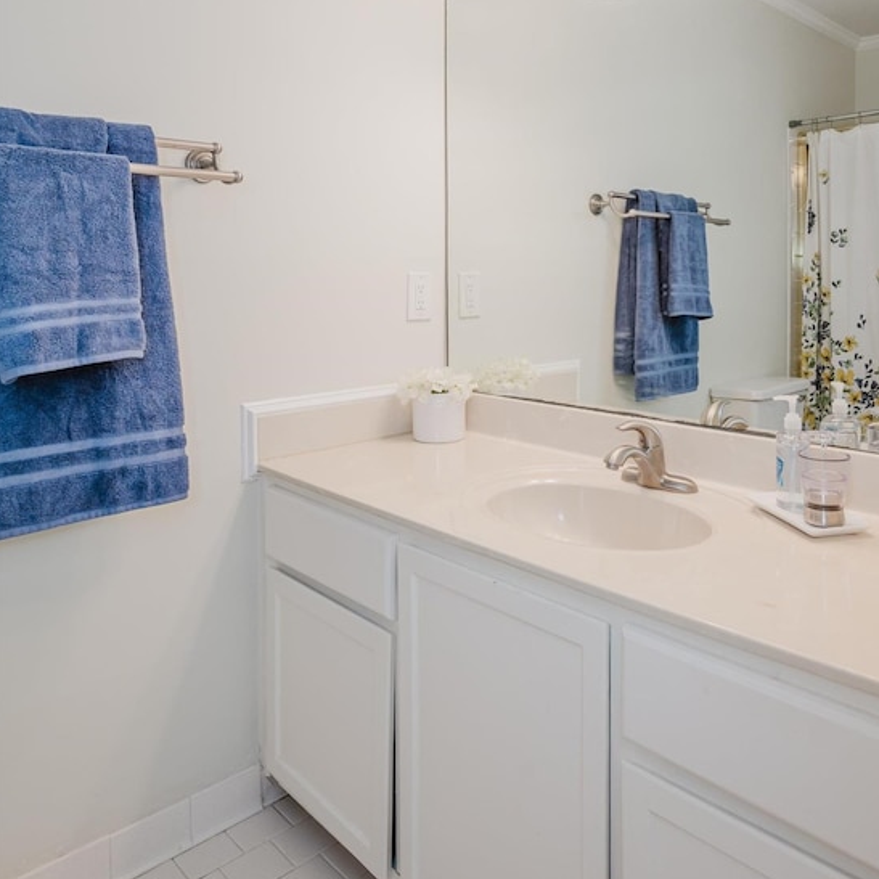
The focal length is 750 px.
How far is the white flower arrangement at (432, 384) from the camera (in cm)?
184.2
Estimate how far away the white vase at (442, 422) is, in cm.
185.6
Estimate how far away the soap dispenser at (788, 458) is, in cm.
128.6
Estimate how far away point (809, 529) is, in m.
1.183
